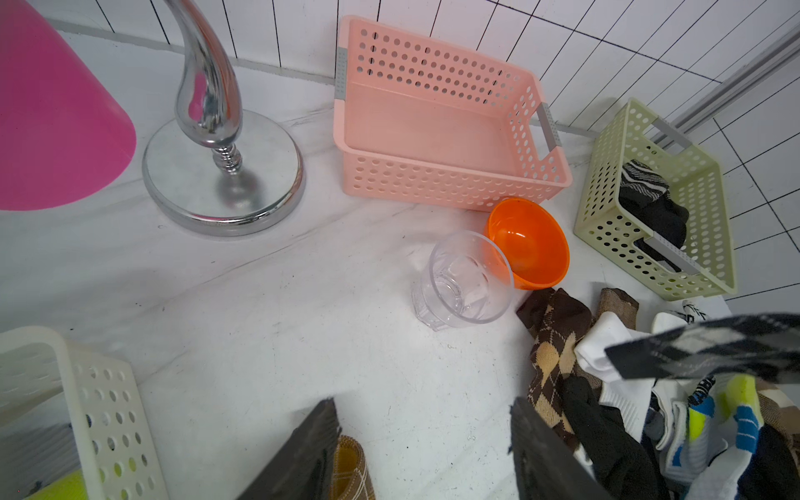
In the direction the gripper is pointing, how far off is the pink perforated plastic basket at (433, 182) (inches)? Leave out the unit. 10.4
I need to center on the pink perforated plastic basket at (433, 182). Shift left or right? right
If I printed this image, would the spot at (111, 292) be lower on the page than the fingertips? no
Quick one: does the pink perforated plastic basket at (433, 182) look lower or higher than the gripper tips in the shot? higher
